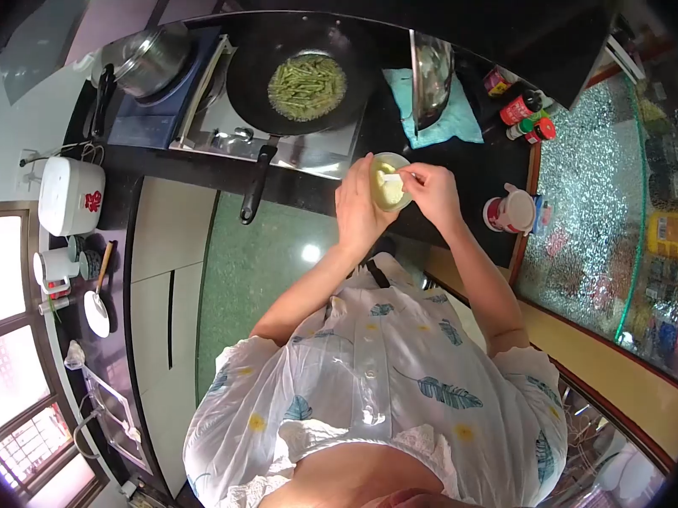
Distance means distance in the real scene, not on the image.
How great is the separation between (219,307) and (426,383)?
1632 mm

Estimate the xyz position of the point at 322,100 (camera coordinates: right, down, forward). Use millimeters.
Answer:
(-41, -385, 574)

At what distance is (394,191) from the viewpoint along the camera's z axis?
0.485 meters

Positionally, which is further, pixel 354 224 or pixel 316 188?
pixel 316 188

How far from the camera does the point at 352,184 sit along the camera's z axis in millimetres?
408

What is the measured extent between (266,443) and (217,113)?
2.708ft

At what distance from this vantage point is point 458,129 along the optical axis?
0.620 meters

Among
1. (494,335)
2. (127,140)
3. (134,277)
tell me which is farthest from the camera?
(134,277)

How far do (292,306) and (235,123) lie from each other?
0.582m

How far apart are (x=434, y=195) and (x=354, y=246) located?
0.150 m

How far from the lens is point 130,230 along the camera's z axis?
741 millimetres

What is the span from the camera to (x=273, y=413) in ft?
0.691

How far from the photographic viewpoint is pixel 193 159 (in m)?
0.673

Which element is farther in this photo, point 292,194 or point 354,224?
point 292,194

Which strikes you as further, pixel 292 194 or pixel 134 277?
pixel 134 277

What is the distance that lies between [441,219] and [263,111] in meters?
0.460

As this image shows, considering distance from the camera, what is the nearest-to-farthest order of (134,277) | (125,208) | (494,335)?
1. (494,335)
2. (125,208)
3. (134,277)

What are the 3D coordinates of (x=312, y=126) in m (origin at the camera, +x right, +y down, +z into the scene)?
(-0.067, -0.331, 0.616)

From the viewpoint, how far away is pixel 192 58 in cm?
49.1

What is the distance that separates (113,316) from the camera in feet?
2.546

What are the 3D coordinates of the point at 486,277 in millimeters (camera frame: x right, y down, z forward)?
(229, 37, 357)

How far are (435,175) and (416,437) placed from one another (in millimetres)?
342

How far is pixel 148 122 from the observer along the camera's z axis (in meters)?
0.525
